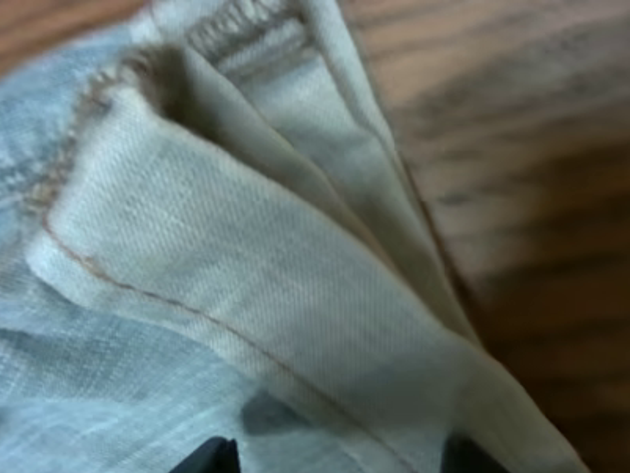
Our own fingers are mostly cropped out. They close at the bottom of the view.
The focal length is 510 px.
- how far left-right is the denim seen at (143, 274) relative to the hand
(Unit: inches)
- 1.5 in left, approximately.
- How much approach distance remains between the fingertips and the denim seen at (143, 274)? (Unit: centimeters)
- About 1.7 cm.
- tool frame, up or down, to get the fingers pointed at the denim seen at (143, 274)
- Go up.
